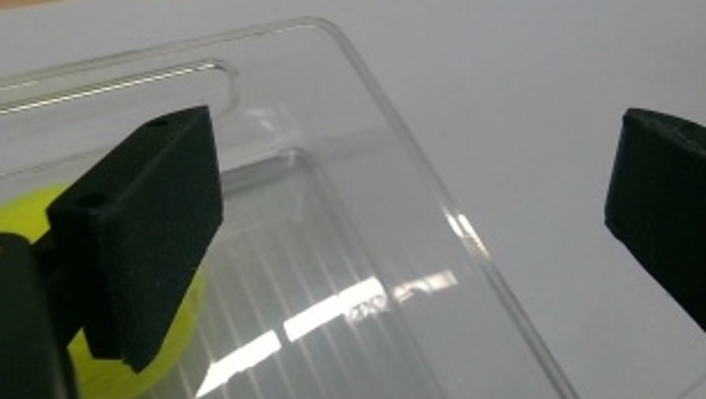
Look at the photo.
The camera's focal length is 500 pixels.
Operator: Tell me whether the spot at pixel (607, 132) is closer to the camera than the spot at pixel (342, 291).
Robot: No.
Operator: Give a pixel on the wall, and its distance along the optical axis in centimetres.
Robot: No wall in view.
Operator: Give a pixel on a yellow ball, and its distance along the optical axis in centimetres.
Robot: (121, 386), 14 cm
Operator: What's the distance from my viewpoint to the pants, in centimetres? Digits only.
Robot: No pants in view.
Operator: how far away is the spot at pixel (344, 194) from the camera in this shot
I need it in centimetres. Digits only.
Robot: 22
